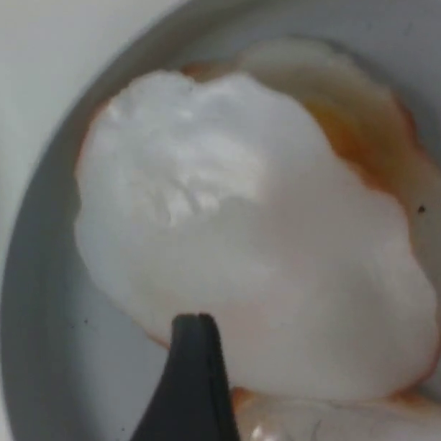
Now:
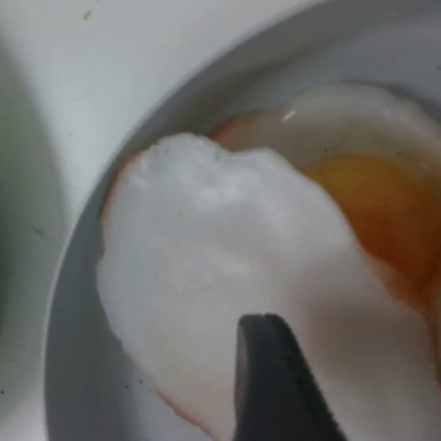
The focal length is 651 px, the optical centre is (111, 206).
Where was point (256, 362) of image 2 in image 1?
on the gripper
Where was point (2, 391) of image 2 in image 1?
out of view
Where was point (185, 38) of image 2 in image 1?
out of view
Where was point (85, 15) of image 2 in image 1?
out of view
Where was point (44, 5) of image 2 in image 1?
out of view
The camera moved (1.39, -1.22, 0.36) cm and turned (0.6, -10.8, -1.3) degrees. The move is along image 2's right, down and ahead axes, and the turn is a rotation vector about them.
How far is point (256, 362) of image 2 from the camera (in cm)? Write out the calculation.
Same point in image 1: it moves with the camera, so can't triangulate
Depth by eye ≈ 9.3 cm
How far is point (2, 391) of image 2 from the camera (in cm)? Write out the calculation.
Same point in image 1: out of view, so can't triangulate
Depth by eye ≈ 20.3 cm
